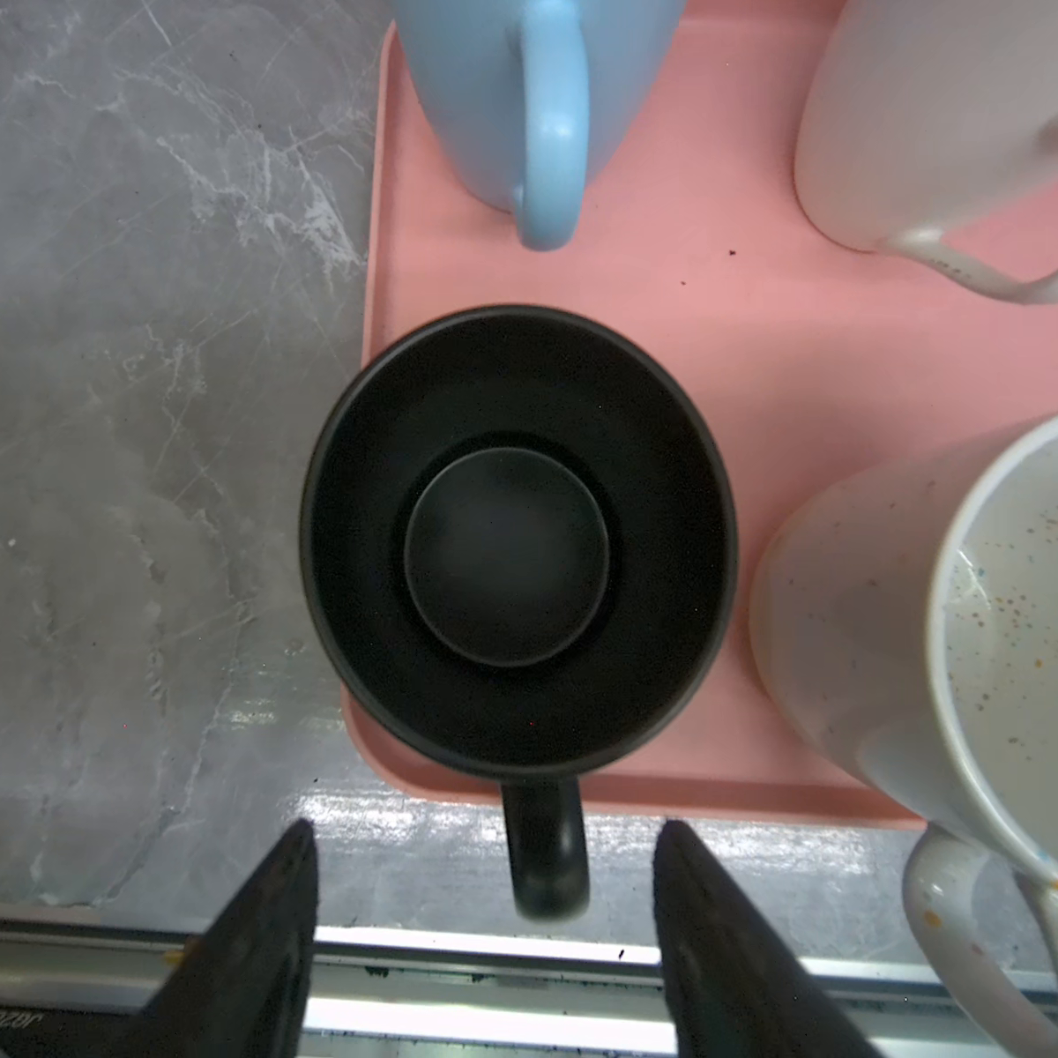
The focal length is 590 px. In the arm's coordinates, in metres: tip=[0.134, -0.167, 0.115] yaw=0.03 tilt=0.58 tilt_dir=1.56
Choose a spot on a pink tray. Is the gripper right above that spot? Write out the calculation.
Pink tray: at (841, 361)
Where the gripper would land: (475, 720)
Gap right in the picture ~ 0.129 m
Gap up in the picture ~ 0.114 m
Picture right, in the arm's axes = (cos(yaw), sin(yaw)) = (cos(0.03), sin(0.03)) = (1.000, 0.030)
Picture up, in the arm's axes = (-sin(yaw), cos(yaw)) = (-0.030, 1.000)
Move = gap right * picture right + gap up * picture up = 0.129 * (1.000, 0.030) + 0.114 * (-0.030, 1.000) = (0.126, 0.118) m
Target = tip + move = (0.134, -0.167) + (0.126, 0.118) = (0.260, -0.049) m
Length of the move = sqrt(0.126**2 + 0.118**2) = 0.173 m
Lined up (within 0.02 m)? 0.173 >= 0.02, so no
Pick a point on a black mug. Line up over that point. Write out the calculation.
Black mug: at (518, 541)
Where the gripper would land: (475, 720)
Gap right in the picture ~ 0.015 m
Gap up in the picture ~ 0.056 m
Picture right, in the arm's axes = (cos(yaw), sin(yaw)) = (cos(0.03), sin(0.03)) = (1.000, 0.030)
Picture up, in the arm's axes = (-sin(yaw), cos(yaw)) = (-0.030, 1.000)
Move = gap right * picture right + gap up * picture up = 0.015 * (1.000, 0.030) + 0.056 * (-0.030, 1.000) = (0.013, 0.056) m
Target = tip + move = (0.134, -0.167) + (0.013, 0.056) = (0.147, -0.111) m
Length of the move = sqrt(0.013**2 + 0.056**2) = 0.057 m
Lined up already (within 0.02 m)? 0.057 >= 0.02, so no
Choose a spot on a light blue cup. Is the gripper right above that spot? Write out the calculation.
Light blue cup: at (530, 75)
Where the gripper would land: (475, 720)
Gap right in the picture ~ 0.011 m
Gap up in the picture ~ 0.138 m
Picture right, in the arm's axes = (cos(yaw), sin(yaw)) = (cos(0.03), sin(0.03)) = (1.000, 0.030)
Picture up, in the arm's axes = (-sin(yaw), cos(yaw)) = (-0.030, 1.000)
Move = gap right * picture right + gap up * picture up = 0.011 * (1.000, 0.030) + 0.138 * (-0.030, 1.000) = (0.007, 0.138) m
Target = tip + move = (0.134, -0.167) + (0.007, 0.138) = (0.141, -0.029) m
Length of the move = sqrt(0.007**2 + 0.138**2) = 0.138 m
Lined up (within 0.02 m)? 0.138 >= 0.02, so no
